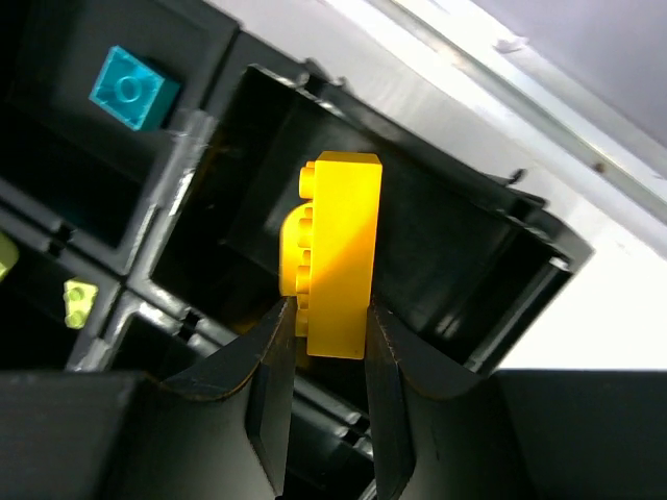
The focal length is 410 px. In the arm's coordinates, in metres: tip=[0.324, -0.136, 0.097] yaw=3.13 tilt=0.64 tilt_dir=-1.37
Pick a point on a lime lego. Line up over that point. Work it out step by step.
Lime lego: pixel (76, 302)
Spot straight below the gripper: (329, 305)
Gap right in the picture: about -0.175 m
Gap up in the picture: about -0.036 m
Picture right, in the arm's axes = (cos(yaw), sin(yaw)) = (cos(3.13), sin(3.13)) = (-1.000, 0.012)
Picture up, in the arm's axes = (-sin(yaw), cos(yaw)) = (-0.012, -1.000)
Move = gap right * picture right + gap up * picture up = -0.175 * (-1.000, 0.012) + (-0.036) * (-0.012, -1.000) = (0.175, 0.034) m
Target = tip + move = (0.324, -0.136) + (0.175, 0.034) = (0.499, -0.102) m
Length of the move = sqrt(0.175^2 + 0.034^2) = 0.178 m
Already lined up (within 0.02 m)? 0.178 >= 0.02, so no
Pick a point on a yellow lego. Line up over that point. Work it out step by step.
Yellow lego: pixel (336, 251)
Spot straight below the gripper: (329, 305)
Gap right in the picture: about 0.005 m
Gap up in the picture: about 0.024 m
Picture right, in the arm's axes = (cos(yaw), sin(yaw)) = (cos(3.13), sin(3.13)) = (-1.000, 0.012)
Picture up, in the arm's axes = (-sin(yaw), cos(yaw)) = (-0.012, -1.000)
Move = gap right * picture right + gap up * picture up = 0.005 * (-1.000, 0.012) + 0.024 * (-0.012, -1.000) = (-0.005, -0.024) m
Target = tip + move = (0.324, -0.136) + (-0.005, -0.024) = (0.319, -0.160) m
Length of the move = sqrt((-0.005)^2 + (-0.024)^2) = 0.025 m
Already lined up (within 0.02 m)? 0.025 >= 0.02, so no
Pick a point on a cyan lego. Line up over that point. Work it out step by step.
Cyan lego: pixel (128, 88)
Spot straight below the gripper: (329, 305)
Gap right in the picture: about -0.120 m
Gap up in the picture: about 0.089 m
Picture right, in the arm's axes = (cos(yaw), sin(yaw)) = (cos(3.13), sin(3.13)) = (-1.000, 0.012)
Picture up, in the arm's axes = (-sin(yaw), cos(yaw)) = (-0.012, -1.000)
Move = gap right * picture right + gap up * picture up = -0.120 * (-1.000, 0.012) + 0.089 * (-0.012, -1.000) = (0.119, -0.090) m
Target = tip + move = (0.324, -0.136) + (0.119, -0.090) = (0.443, -0.226) m
Length of the move = sqrt(0.119^2 + (-0.090)^2) = 0.149 m
Already lined up (within 0.02 m)? 0.149 >= 0.02, so no
